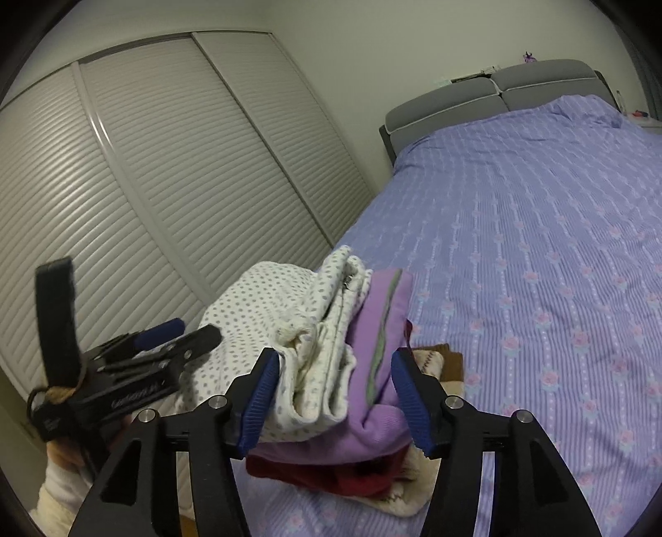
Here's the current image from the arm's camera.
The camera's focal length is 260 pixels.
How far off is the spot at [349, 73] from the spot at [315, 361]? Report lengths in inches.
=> ~87.6 inches
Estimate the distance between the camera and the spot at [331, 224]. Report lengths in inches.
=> ~66.7 inches
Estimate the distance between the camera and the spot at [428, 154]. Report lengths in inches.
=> ~46.3 inches
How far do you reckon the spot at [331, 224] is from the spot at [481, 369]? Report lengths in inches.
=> ~60.2 inches
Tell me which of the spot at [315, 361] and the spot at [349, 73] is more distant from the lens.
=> the spot at [349, 73]
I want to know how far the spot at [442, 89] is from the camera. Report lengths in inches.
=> ~48.9 inches
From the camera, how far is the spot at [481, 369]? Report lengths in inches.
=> ~10.6 inches
